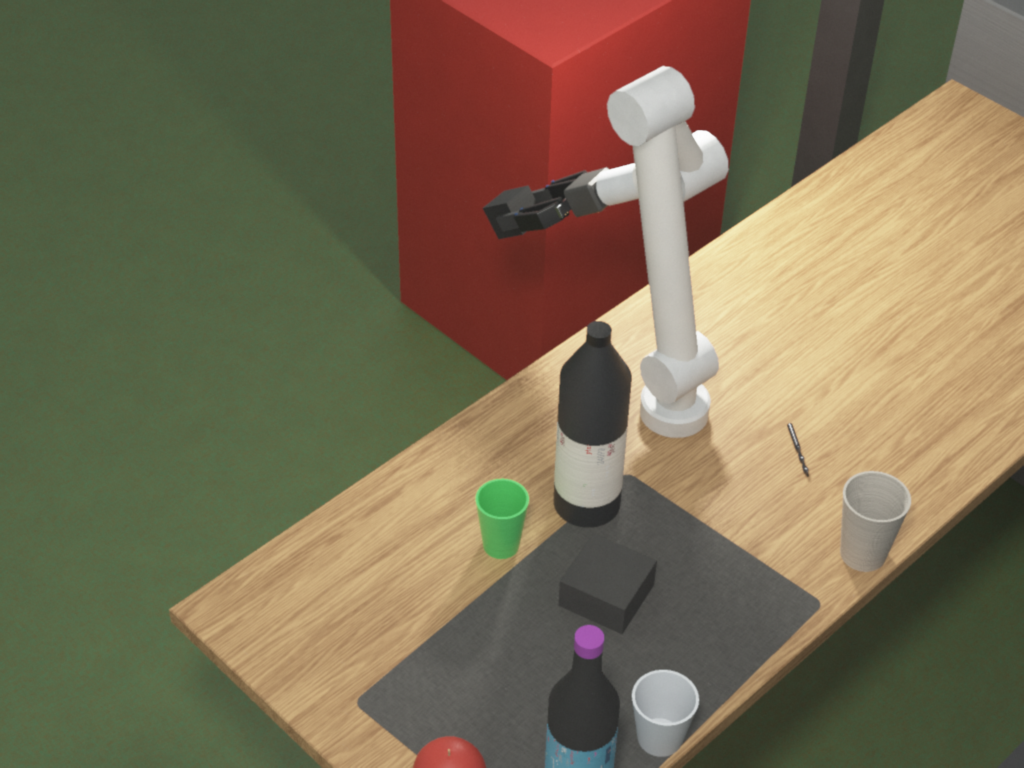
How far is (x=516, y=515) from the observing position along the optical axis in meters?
2.234

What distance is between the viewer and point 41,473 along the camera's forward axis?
3395 millimetres

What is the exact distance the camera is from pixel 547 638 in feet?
7.263

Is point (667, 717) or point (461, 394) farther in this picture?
point (461, 394)

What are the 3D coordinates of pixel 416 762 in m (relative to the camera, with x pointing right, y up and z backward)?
(-0.106, -0.421, -2.019)

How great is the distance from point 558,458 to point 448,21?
1.115 metres

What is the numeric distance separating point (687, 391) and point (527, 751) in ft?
1.822

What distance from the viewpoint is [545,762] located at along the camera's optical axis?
2001 millimetres

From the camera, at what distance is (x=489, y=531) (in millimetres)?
2258

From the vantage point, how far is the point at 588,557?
2.240 m

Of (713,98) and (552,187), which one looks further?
(713,98)

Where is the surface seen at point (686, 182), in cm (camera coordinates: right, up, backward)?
(22.2, 25.6, -230.5)

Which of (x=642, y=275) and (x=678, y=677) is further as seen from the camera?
(x=642, y=275)

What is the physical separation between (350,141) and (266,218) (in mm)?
319

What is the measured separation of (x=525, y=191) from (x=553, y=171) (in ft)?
1.980

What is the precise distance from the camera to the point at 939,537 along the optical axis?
7.767ft

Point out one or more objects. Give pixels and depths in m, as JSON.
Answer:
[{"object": "cup", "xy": [501, 516], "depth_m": 2.312}]

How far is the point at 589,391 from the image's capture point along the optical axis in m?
2.171
